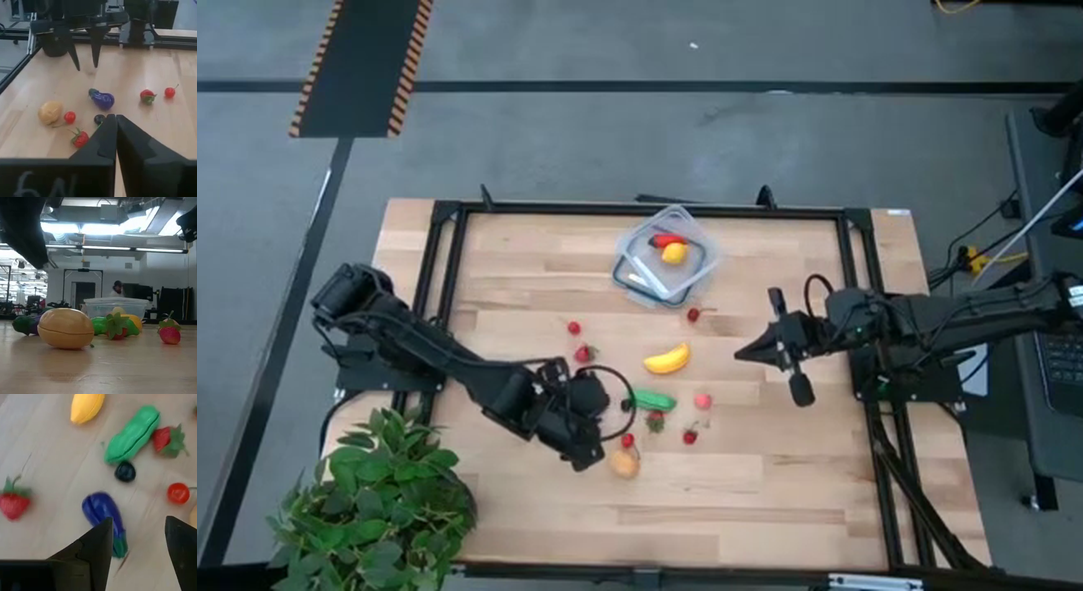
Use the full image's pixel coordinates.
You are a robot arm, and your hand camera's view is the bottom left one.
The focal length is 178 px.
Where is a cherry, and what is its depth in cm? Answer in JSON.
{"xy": [178, 492], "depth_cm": 19.3}
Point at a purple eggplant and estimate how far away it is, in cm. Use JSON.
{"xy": [102, 510], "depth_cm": 18.0}
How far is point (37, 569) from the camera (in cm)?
3.5
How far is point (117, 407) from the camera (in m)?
0.233
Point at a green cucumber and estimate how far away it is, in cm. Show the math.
Position in the image: (132, 434)
Edge pixels: (107, 463), (157, 411)
Span in pixels = sqrt((157 - 107)**2 + (463 - 411)**2) = 72 px
Actual span ~ 8.3 cm
Depth = focal length * actual span / span in pixels = 178 * 8.3 / 72 = 20.5 cm
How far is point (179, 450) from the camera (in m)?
0.221
